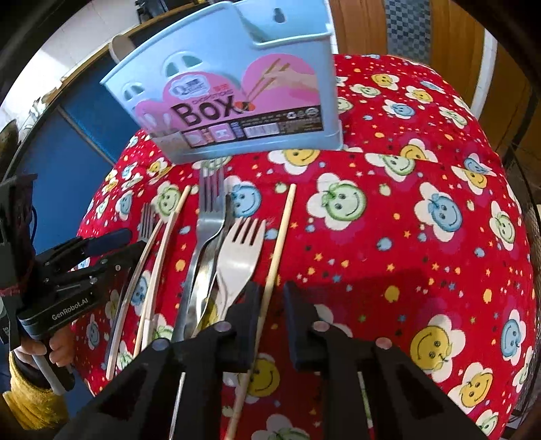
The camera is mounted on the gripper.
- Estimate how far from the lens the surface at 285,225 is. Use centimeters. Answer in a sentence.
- Looking through the camera, the surface at 285,225 is about 13.4 centimetres away.
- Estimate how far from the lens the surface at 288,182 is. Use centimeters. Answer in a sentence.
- Looking through the camera, the surface at 288,182 is about 14.6 centimetres away.
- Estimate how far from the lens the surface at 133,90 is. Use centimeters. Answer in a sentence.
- Looking through the camera, the surface at 133,90 is about 11.2 centimetres away.
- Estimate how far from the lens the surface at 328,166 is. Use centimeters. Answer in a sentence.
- Looking through the camera, the surface at 328,166 is about 13.9 centimetres away.
